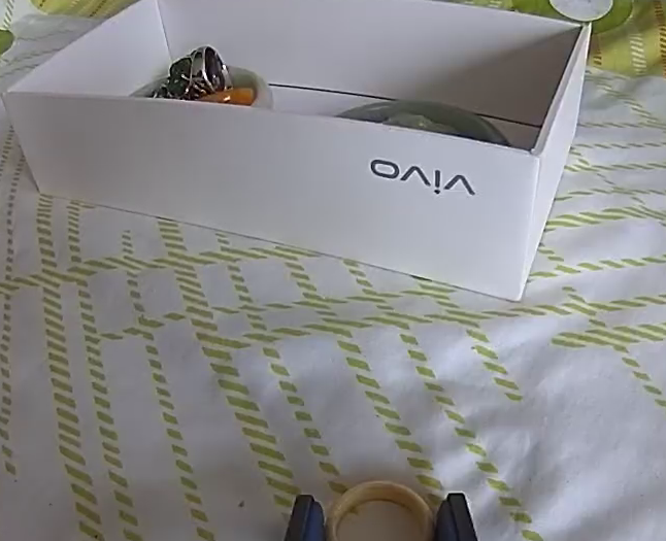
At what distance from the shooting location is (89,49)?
231mm

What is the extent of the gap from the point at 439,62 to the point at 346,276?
0.101m

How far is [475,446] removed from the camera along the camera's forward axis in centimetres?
13.1

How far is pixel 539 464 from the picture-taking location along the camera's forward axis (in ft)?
0.413

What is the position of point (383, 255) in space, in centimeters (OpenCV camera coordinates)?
(1.4, -0.4, 17.4)

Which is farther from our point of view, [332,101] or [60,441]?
[332,101]

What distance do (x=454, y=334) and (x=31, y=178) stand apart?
0.597 feet

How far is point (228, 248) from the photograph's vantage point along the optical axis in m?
0.189

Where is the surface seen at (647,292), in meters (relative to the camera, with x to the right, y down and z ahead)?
(0.087, 0.004, 0.161)

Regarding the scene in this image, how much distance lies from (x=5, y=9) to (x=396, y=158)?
1.231ft

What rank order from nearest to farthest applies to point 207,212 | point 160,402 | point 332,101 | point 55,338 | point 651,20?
point 160,402
point 55,338
point 207,212
point 332,101
point 651,20

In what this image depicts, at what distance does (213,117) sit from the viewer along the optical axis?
166 mm

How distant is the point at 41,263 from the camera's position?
0.196 m

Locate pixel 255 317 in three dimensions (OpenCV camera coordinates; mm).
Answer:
(-20, 12, 165)

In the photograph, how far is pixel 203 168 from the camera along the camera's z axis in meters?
0.182

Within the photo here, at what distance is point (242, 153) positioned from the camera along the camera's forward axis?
0.171 m

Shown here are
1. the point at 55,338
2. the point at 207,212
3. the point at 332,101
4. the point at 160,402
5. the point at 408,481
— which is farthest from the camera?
the point at 332,101

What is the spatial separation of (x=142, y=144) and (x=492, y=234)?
10.6 cm

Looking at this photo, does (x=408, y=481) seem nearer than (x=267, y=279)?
Yes

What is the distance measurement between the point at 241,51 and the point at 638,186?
168 mm

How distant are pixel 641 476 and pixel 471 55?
6.23 inches

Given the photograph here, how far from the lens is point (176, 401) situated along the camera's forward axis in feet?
0.487

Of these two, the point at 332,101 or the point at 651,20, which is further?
the point at 651,20
